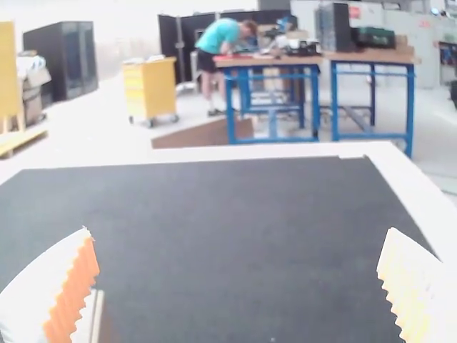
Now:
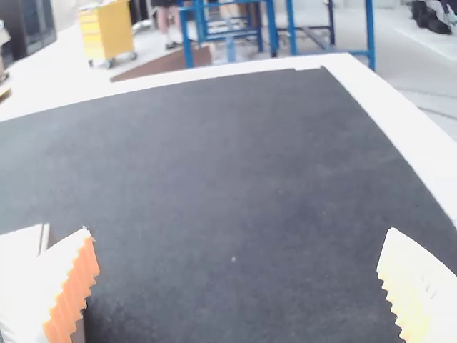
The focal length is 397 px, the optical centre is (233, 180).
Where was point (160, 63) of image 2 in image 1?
[202, 131]
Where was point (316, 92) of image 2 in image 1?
[358, 183]
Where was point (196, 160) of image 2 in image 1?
[240, 243]
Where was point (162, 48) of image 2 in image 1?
[204, 114]
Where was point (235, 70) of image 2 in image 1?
[278, 152]
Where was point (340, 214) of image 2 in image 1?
[372, 306]
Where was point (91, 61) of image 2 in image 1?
[131, 117]
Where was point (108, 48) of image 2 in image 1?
[150, 106]
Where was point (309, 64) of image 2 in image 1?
[353, 152]
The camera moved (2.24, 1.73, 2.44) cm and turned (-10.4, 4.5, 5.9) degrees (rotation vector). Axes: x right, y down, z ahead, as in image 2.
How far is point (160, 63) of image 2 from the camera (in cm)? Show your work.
Same point in image 1: (202, 131)
Lens distortion: too large to triangulate
Depth: about 315.0 cm
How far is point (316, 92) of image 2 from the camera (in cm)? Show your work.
Same point in image 1: (358, 183)
Lens distortion: too large to triangulate
Depth: about 76.9 cm
